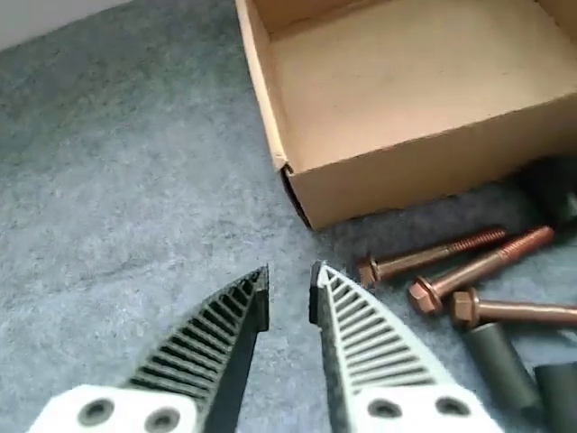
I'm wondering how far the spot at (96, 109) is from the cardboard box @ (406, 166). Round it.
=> Around 21 centimeters, point to point.
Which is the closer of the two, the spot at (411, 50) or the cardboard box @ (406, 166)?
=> The cardboard box @ (406, 166), by the look of it.
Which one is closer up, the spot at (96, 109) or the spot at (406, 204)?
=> the spot at (406, 204)
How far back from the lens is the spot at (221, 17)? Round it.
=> Roughly 29 centimeters from the viewpoint.
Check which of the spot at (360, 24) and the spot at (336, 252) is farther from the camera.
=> the spot at (360, 24)
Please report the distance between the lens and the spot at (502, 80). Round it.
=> Around 22 centimeters.
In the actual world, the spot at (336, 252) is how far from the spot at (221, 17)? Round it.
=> ~19 centimeters
